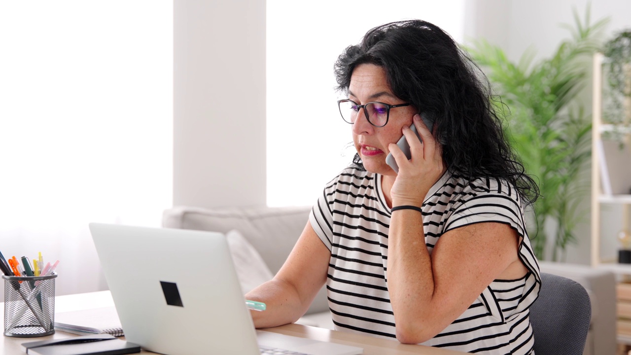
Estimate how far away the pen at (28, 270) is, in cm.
117.6
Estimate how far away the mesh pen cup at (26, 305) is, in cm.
116.1
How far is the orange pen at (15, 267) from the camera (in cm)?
118.1
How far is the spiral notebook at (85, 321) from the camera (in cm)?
128.4
